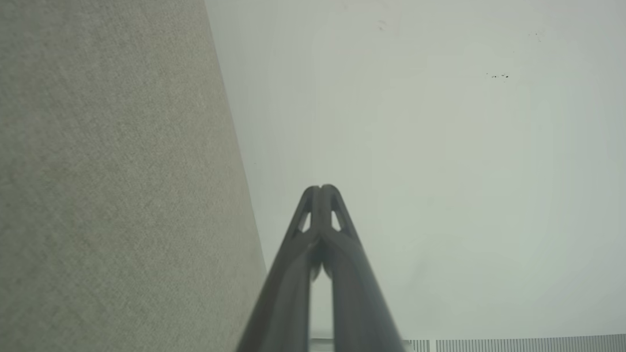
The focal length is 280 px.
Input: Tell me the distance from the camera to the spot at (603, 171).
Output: 65.1 cm
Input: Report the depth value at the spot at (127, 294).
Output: 19.5 cm
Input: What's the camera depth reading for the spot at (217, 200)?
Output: 32.8 cm
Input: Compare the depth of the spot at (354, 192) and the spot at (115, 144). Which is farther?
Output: The spot at (354, 192)
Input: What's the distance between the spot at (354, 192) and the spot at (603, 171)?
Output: 65.0 cm
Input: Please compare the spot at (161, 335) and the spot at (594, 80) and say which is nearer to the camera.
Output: The spot at (161, 335)
